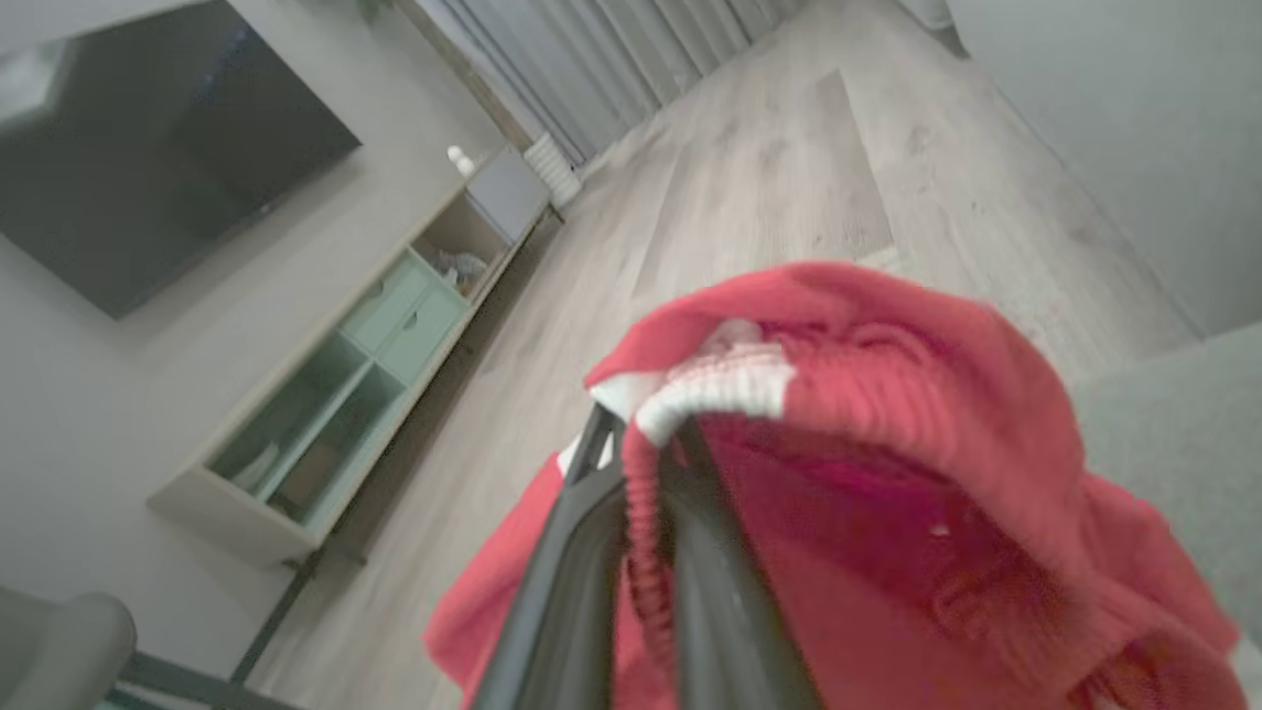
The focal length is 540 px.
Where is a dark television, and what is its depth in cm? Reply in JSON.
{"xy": [132, 142], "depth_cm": 157.7}
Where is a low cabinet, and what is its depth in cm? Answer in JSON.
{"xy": [365, 375], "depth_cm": 171.6}
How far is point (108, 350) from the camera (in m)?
1.46
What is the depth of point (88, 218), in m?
1.44
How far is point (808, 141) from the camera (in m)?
1.59
